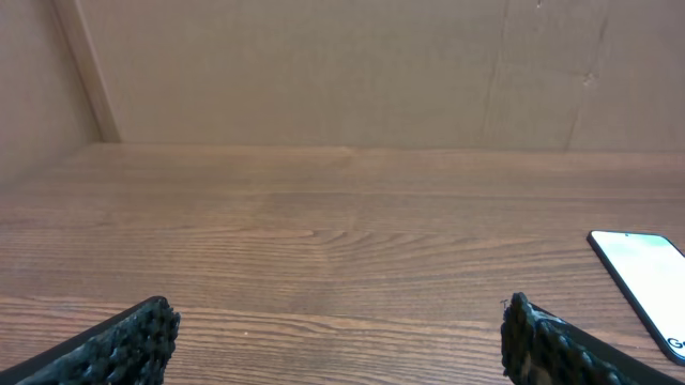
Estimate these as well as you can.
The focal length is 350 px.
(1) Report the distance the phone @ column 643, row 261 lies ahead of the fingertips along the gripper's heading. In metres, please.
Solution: 0.205
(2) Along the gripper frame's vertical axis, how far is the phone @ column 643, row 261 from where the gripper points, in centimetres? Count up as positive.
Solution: -13.7
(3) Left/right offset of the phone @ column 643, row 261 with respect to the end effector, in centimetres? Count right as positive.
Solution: 29.5
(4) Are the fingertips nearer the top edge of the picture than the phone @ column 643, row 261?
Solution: no
